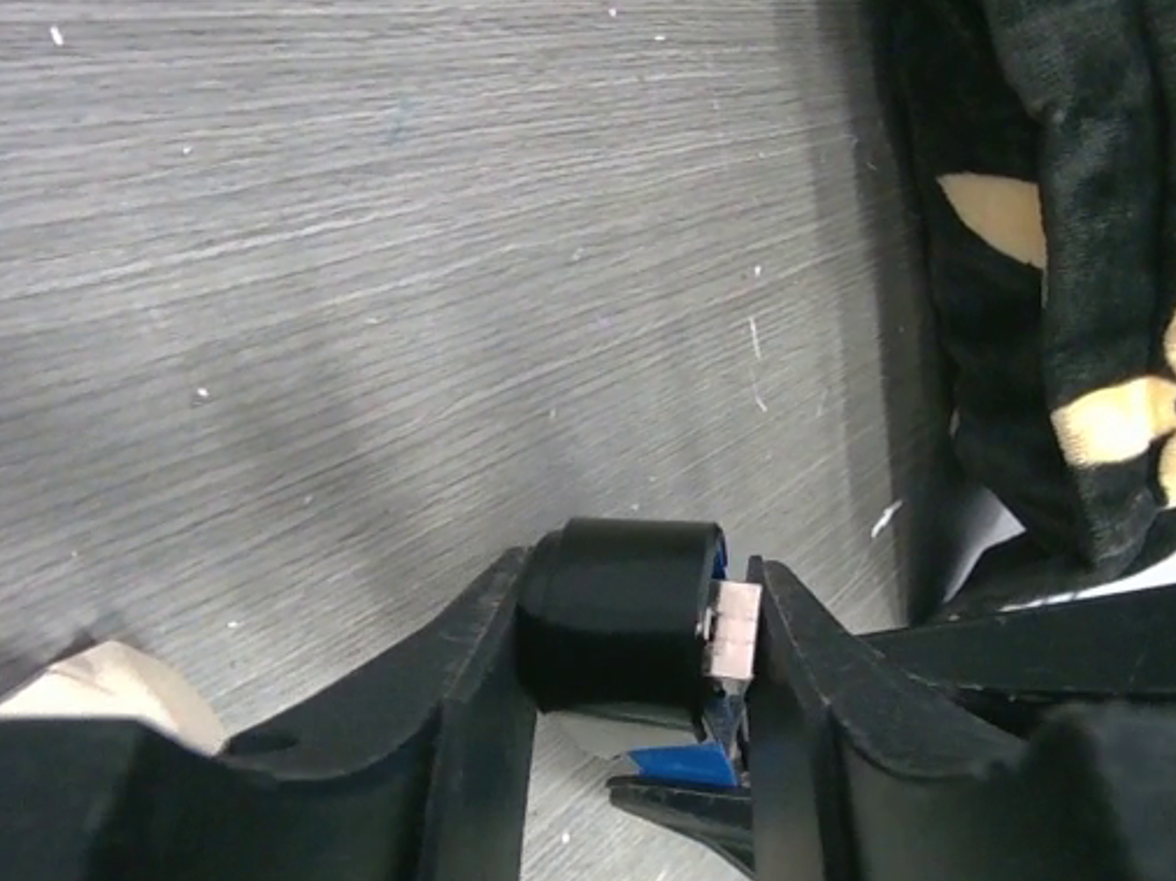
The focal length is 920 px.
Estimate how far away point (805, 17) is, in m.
0.343
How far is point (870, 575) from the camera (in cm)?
44.7
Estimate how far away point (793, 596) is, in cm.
12.0
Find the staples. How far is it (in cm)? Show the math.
Location: (730, 633)
Opposite edges: (726, 684), (738, 583)
Apparent size = sqrt((738 - 726)^2 + (684 - 583)^2) = 102 px
Real size: about 1.4 cm
Distance = focal length * real size / apparent size = 920 * 1.4 / 102 = 12.6 cm
